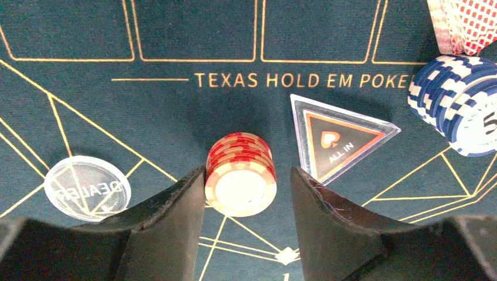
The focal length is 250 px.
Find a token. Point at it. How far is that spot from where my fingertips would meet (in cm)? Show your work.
Where the fingertips would meet: pixel (246, 171), depth ~ 14.9 cm
Token: pixel (240, 184), depth ~ 13.6 cm
Forward = object depth - fingertip depth = 13.6 - 14.9 = -1.3 cm
Right of the fingertips ~ -0.3 cm
Down from the fingertips ~ 0.6 cm
Distance = sqrt(forward**2 + right**2 + down**2) = sqrt((-1.3)**2 + (-0.3)**2 + 0.6**2) = 1.5 cm
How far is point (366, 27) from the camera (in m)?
0.13
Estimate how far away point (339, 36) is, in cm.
13.4
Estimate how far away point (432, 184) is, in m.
0.19
